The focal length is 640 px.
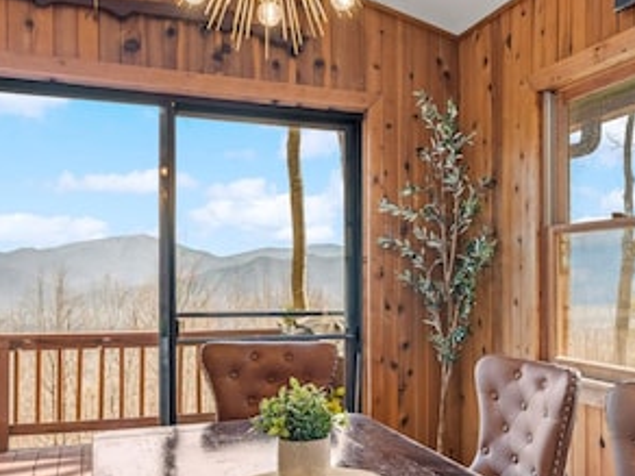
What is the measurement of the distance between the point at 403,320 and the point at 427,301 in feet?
0.67

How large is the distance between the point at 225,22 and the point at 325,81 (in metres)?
0.60

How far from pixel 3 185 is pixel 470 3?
282cm

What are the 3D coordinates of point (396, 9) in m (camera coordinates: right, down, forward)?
(0.47, -1.30, 3.77)

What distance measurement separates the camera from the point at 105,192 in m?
4.04

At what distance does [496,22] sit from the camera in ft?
11.9

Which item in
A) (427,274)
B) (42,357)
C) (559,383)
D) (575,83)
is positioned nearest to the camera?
(559,383)

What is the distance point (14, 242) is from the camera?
3943 mm

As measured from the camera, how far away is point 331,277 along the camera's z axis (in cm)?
380

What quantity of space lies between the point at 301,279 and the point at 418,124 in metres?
1.15

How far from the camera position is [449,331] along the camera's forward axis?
3.64 m

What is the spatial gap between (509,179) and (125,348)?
3.13 metres

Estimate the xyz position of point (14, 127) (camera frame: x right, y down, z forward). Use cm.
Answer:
(-167, -60, 376)

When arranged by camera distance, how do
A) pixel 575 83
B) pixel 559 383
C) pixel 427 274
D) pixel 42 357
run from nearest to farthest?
pixel 559 383 < pixel 575 83 < pixel 427 274 < pixel 42 357

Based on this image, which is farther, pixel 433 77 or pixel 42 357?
pixel 42 357

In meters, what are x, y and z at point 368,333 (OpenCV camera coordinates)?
(0.30, 0.56, 3.65)

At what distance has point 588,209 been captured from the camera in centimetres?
305

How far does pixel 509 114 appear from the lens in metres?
3.49

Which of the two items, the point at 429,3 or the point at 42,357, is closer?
the point at 429,3

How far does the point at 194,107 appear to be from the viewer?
3.54 meters

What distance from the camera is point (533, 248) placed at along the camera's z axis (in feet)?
10.7

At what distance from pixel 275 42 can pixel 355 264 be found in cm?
130

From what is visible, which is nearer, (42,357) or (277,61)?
(277,61)
